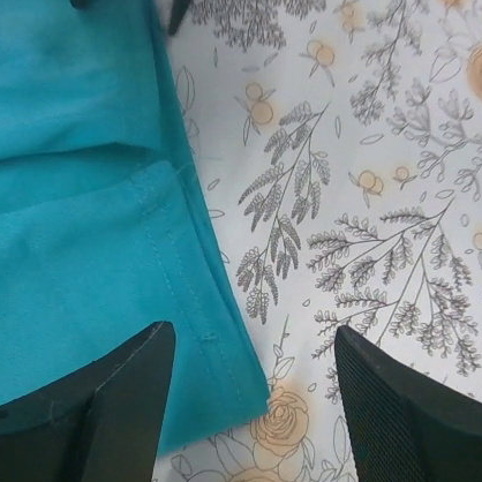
The arm's lateral step to align the jaws with the teal cloth at (54, 230) is 0.077 metres left.
In the gripper's forward direction, the gap from the tips to the teal cloth at (54, 230) measures 0.045 metres.
